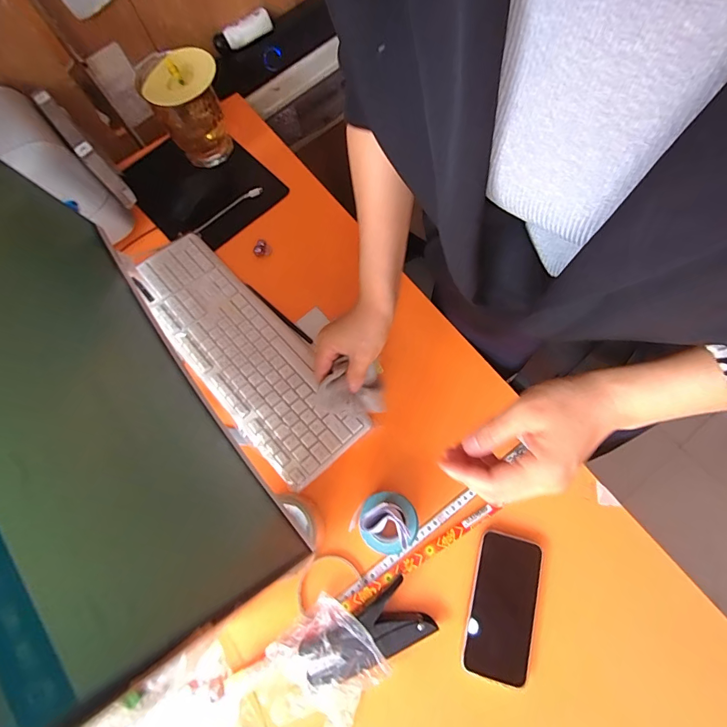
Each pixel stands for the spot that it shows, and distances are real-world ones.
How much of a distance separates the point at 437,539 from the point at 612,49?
0.472 metres

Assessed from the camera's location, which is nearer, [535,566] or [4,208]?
[535,566]

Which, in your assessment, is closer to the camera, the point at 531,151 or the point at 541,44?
the point at 541,44

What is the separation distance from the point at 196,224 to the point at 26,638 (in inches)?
24.66

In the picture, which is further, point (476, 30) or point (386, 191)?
point (386, 191)

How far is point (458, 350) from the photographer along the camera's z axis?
0.546 m

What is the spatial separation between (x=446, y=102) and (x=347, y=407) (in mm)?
321

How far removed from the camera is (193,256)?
2.026 ft

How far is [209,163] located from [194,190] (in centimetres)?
7.3

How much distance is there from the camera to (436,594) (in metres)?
0.464

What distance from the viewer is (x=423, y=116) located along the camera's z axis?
0.235m

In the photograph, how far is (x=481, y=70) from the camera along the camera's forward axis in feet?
0.637

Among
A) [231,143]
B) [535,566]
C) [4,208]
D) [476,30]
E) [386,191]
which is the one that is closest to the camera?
[476,30]

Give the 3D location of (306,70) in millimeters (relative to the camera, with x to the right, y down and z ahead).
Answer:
(-118, -604, 805)

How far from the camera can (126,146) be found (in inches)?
29.63

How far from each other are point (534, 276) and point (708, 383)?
13.8cm

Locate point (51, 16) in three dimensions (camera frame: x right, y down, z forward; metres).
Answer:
(-0.450, -0.501, 0.563)

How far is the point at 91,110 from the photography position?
2.196ft

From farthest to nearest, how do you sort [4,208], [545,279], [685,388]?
1. [4,208]
2. [545,279]
3. [685,388]

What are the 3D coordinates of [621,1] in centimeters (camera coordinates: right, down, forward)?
(10.3, -14.5, 15.6)

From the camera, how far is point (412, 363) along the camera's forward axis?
549 mm

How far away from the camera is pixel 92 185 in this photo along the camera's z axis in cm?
56.3

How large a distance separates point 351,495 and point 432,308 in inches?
11.08
